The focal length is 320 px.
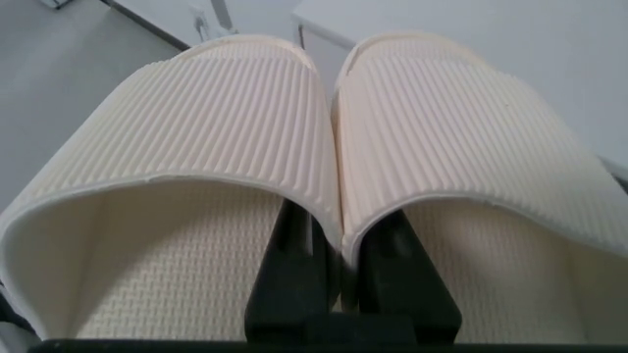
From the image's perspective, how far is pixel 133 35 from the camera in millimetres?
1636

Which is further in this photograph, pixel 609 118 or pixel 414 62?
pixel 609 118

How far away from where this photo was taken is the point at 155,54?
1577mm

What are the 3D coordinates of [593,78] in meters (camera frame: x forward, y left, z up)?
(0.277, -0.243, 0.083)

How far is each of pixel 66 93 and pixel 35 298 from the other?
1890 mm

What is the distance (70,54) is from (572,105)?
6.877 ft

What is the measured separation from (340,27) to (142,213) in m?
0.274

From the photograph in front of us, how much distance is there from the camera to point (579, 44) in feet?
0.971

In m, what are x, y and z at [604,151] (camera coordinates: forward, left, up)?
(0.246, -0.225, 0.018)

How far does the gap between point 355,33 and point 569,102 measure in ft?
0.645

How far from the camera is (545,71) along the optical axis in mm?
284

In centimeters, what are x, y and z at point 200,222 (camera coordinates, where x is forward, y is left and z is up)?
(12.7, 4.4, -1.9)

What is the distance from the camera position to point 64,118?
1.510 metres

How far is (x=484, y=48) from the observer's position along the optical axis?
0.986 feet

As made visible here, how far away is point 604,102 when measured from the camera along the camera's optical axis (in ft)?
0.870

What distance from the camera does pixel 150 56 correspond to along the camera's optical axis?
1578mm

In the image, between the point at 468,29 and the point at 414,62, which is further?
the point at 468,29

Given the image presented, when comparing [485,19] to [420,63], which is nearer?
[420,63]

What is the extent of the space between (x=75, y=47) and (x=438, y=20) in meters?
1.979

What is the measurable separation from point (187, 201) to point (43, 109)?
191.8cm

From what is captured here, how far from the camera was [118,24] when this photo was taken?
1.683m
